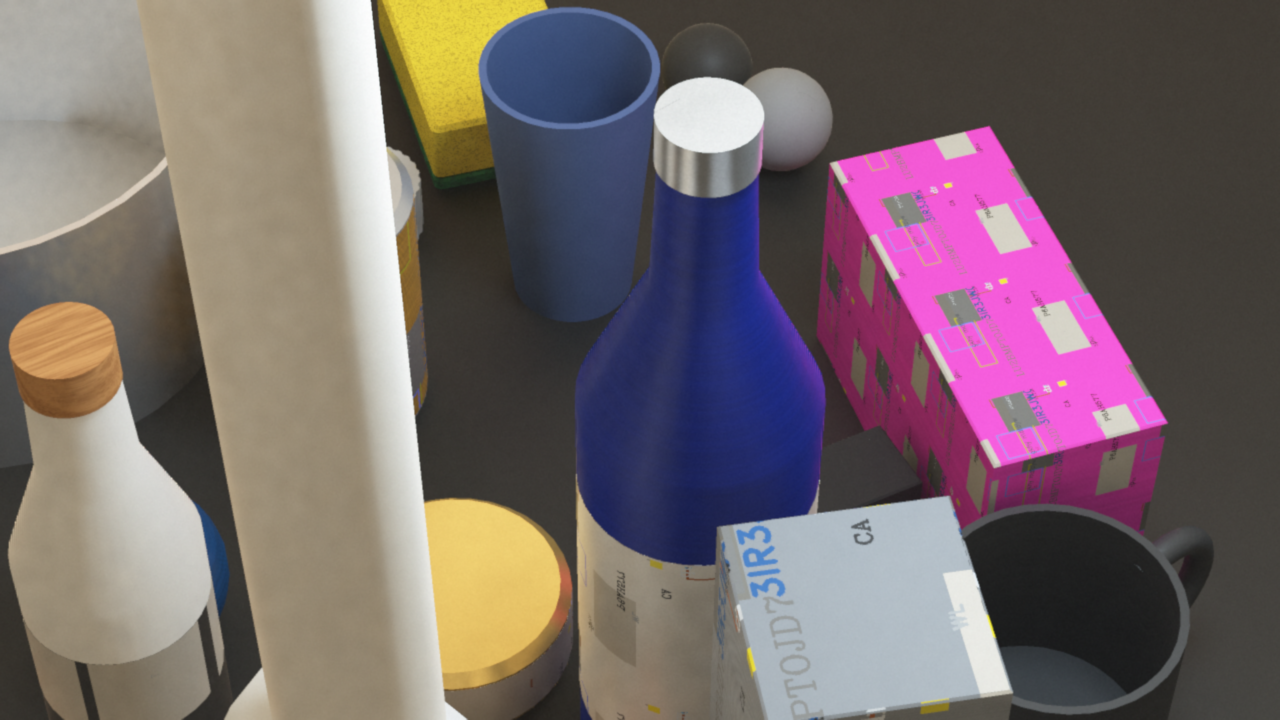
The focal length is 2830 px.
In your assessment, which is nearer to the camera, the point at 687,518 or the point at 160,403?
the point at 687,518

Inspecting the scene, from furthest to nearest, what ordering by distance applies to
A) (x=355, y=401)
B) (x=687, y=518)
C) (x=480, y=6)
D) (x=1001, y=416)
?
(x=480, y=6) → (x=1001, y=416) → (x=687, y=518) → (x=355, y=401)

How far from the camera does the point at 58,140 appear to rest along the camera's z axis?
1193 millimetres

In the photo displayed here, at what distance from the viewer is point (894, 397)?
1.044 m

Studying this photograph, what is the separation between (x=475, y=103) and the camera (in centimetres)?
116.4

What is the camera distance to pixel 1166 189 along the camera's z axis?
1.182m

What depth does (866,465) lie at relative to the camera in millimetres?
1019

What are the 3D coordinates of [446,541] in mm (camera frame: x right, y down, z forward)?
(-69, 65, 1010)

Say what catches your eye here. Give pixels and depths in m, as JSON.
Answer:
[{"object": "cup", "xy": [570, 167], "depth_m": 1.055}, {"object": "bottle", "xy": [106, 541], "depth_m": 0.845}]

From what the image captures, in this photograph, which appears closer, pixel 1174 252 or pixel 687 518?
pixel 687 518

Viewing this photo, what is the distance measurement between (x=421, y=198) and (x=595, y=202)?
0.359 ft

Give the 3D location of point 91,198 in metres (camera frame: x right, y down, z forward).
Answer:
(-0.227, -0.067, 1.169)

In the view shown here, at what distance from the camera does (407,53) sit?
118.4 cm

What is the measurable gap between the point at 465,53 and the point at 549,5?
0.086 metres

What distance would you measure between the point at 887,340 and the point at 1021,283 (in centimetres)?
5.6

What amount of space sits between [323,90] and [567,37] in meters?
0.506

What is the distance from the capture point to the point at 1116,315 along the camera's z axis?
3.719 ft

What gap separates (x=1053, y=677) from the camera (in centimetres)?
100.9
